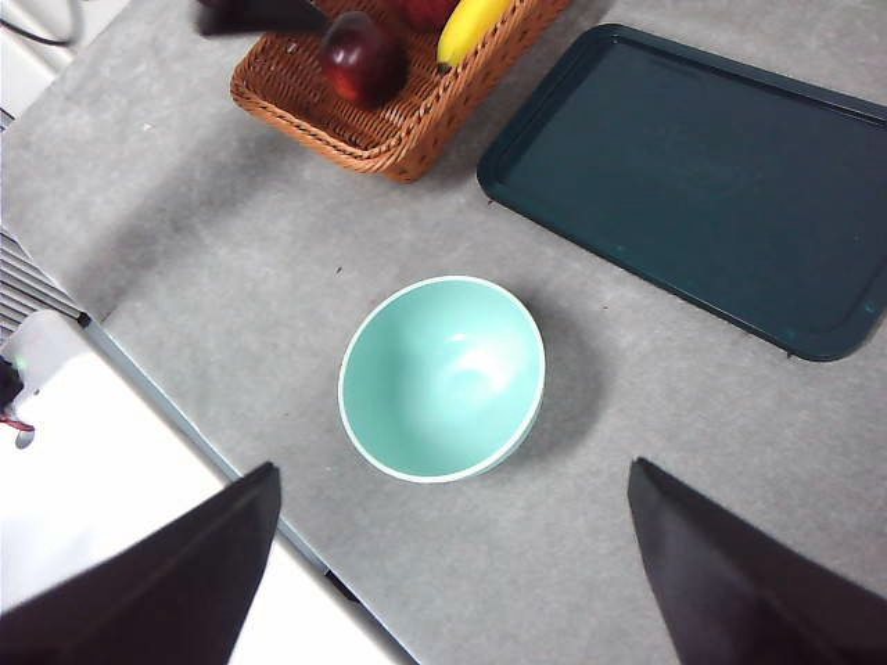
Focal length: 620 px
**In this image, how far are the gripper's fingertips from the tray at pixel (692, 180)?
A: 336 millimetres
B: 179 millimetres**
A

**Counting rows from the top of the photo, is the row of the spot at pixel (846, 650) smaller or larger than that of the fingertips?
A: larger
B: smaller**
A

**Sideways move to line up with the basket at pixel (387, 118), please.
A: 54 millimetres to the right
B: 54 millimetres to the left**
B

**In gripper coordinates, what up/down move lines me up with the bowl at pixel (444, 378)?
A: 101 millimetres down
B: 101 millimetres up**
A

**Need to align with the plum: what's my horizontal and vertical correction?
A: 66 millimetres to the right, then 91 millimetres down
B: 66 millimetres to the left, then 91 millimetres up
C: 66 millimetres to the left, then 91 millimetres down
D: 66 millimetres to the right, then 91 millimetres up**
B

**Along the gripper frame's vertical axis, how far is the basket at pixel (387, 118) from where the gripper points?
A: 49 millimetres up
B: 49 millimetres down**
A

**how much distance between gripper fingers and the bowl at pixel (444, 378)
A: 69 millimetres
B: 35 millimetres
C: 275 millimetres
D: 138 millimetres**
C

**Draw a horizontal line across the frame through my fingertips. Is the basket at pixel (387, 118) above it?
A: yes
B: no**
A

